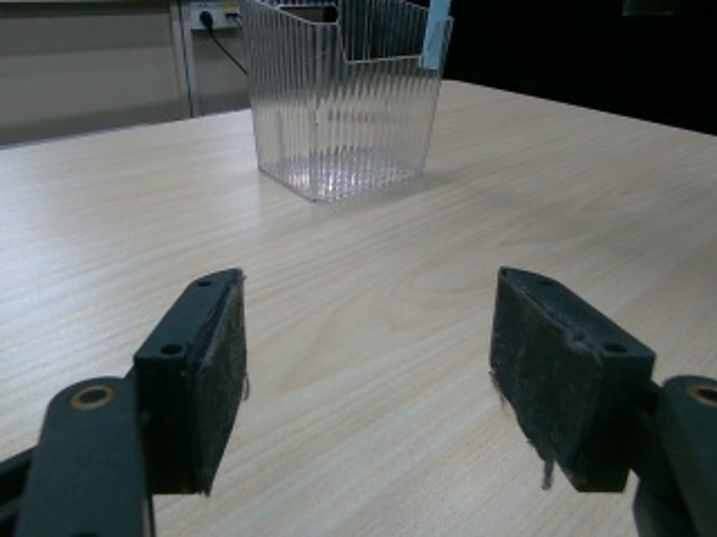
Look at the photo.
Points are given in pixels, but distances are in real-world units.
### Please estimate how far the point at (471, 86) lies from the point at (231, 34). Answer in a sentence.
My estimate is 114.3 centimetres.

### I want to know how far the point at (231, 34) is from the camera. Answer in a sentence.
It's 153.0 centimetres away.

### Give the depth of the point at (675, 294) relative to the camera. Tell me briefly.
Roughly 25.1 centimetres.

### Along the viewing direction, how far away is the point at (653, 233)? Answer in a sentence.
The depth is 30.9 centimetres.

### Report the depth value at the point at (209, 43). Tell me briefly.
About 150.3 centimetres.

